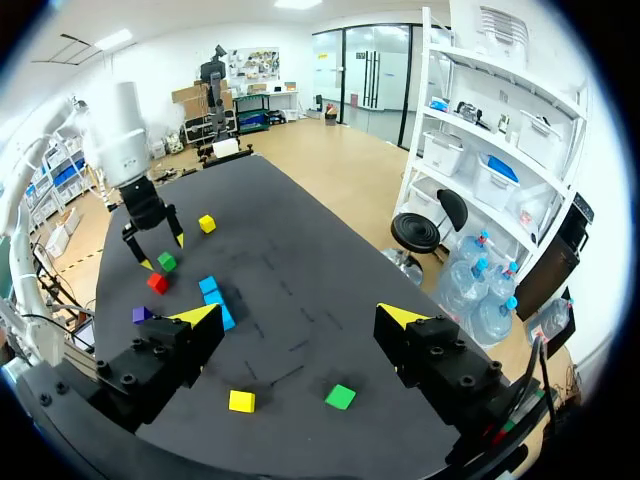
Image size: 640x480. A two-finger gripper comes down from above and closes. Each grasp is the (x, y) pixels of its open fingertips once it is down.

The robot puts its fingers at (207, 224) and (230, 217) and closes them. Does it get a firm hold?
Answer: No

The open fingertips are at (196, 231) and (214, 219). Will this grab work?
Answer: Yes

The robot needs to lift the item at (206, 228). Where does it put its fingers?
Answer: [[196, 233], [218, 220]]

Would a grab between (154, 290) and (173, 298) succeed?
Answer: No

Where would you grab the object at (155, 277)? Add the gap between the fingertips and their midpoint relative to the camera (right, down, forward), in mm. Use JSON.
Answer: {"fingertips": [[150, 295], [168, 275]], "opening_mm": 62, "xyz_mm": [-313, 113, 362]}

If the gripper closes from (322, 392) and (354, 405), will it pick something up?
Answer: Yes

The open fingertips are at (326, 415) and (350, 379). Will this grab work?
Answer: Yes

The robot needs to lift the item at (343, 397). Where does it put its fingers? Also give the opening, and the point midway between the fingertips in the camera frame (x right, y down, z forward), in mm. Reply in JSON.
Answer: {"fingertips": [[324, 389], [355, 405]], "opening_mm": 54, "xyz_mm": [48, 238, 234]}

